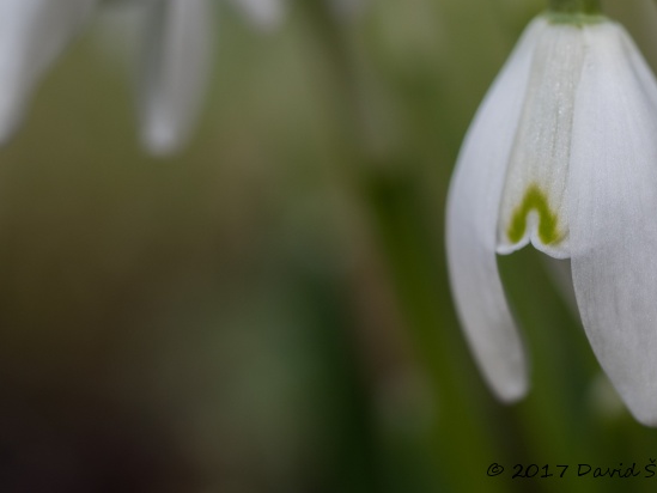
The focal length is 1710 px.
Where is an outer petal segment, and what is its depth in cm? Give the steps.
Pixel: (637, 227)
Opposite edges: (612, 23), (655, 425)
Size in the image = sqrt((655 - 612)**2 + (425 - 23)**2) = 404 px
True size ~ 2.0 cm
Distance = focal length * true size / size in the image = 1710 * 2.0 / 404 = 8.5 cm
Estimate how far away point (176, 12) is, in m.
0.106
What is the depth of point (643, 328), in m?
0.084
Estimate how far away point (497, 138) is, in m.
0.087
